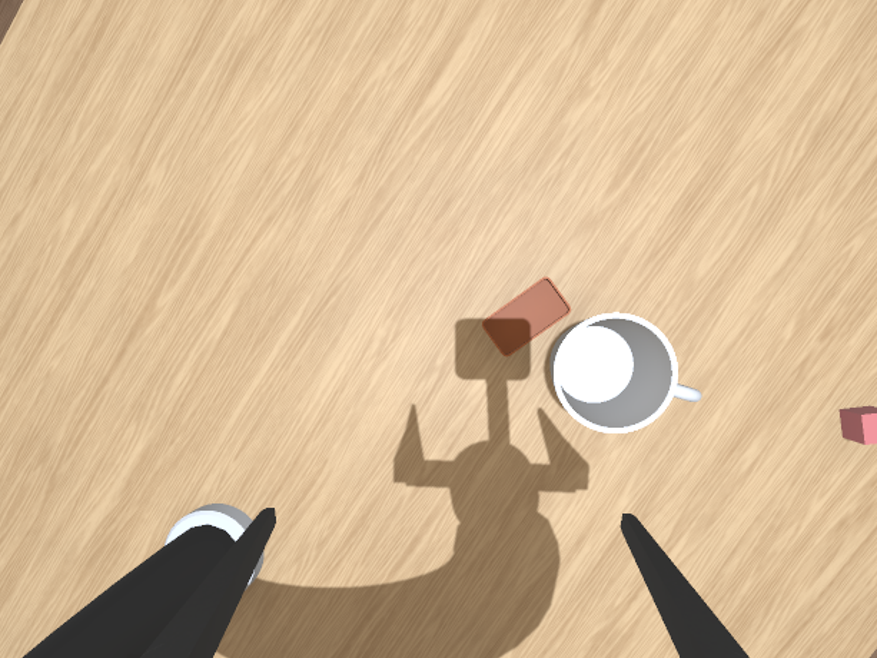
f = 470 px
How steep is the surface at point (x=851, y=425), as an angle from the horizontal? 90°
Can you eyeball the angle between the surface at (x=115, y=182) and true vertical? 90°
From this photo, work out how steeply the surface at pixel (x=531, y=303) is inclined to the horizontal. 0°
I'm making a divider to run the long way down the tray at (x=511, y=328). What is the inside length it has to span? 0.068 metres
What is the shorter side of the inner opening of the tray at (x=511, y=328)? 0.035 metres
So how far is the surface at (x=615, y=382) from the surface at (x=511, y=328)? 0.101 metres
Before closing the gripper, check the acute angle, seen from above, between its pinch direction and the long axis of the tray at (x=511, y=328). 37°
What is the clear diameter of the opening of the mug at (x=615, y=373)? 0.078 metres
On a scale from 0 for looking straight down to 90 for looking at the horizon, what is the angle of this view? 7°
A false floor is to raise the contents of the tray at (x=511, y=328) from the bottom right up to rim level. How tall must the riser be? 0.008 metres
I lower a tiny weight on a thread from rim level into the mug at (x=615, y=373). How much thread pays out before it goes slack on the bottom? 0.072 metres
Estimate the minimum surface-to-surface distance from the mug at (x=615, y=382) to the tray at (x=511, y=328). 0.010 metres
